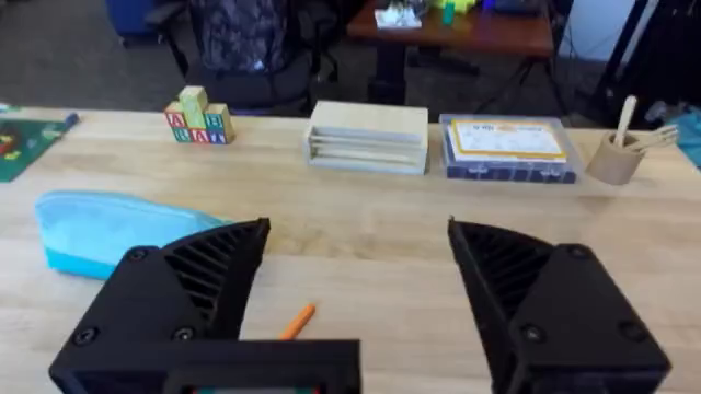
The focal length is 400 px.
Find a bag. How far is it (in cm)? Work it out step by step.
Position in the image: (244, 23)
Endpoints: (200, 36), (285, 36)
Apparent size = 285 - 200 = 85 px
True size: about 36.3 cm
Distance from the camera = focal length * true size / apparent size = 400 * 36.3 / 85 = 170.8 cm
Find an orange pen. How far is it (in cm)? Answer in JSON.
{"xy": [298, 323], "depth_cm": 41.5}
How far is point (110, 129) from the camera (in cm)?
69.5
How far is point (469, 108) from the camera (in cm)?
244.5
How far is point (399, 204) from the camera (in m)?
0.56
